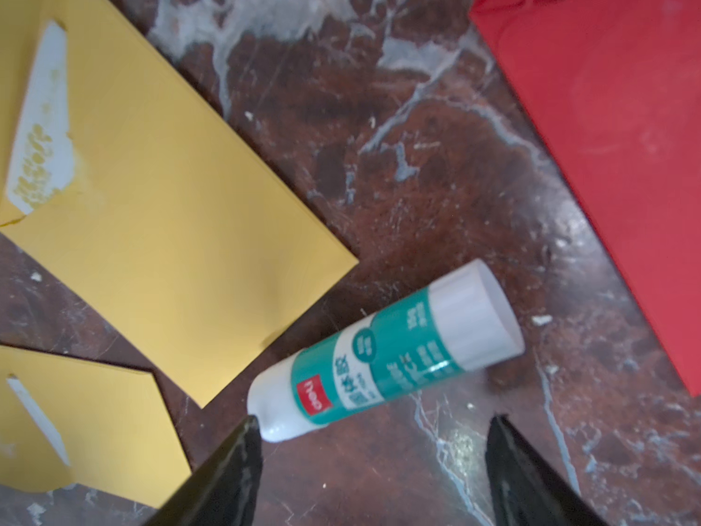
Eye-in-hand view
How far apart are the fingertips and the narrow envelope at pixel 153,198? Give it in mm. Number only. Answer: 100
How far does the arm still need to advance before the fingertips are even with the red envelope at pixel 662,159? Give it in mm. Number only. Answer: 7
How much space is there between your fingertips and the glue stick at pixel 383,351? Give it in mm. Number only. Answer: 28
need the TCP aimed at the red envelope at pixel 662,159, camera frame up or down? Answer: up
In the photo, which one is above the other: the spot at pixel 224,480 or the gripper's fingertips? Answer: The gripper's fingertips
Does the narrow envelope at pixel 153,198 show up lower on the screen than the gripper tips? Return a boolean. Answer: False
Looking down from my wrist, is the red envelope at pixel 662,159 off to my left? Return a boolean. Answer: False
